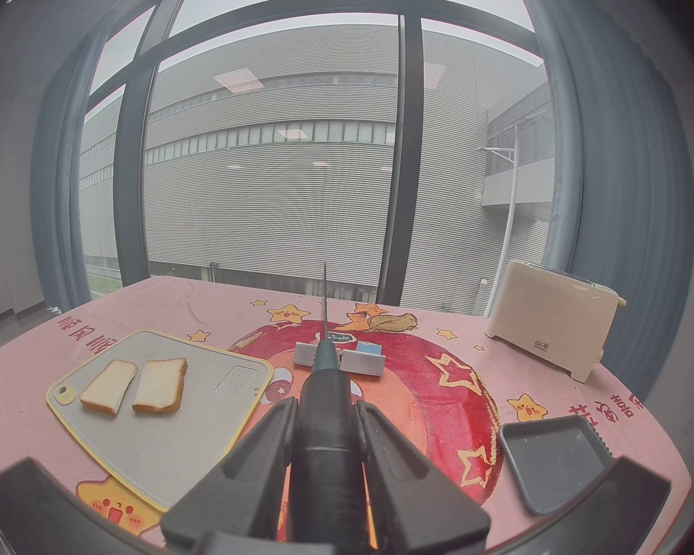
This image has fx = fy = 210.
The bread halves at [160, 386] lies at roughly 161 mm from the camera.
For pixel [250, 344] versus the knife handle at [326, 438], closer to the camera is the knife handle at [326, 438].
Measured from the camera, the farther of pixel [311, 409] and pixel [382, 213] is pixel [382, 213].
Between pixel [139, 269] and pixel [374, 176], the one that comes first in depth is pixel [374, 176].
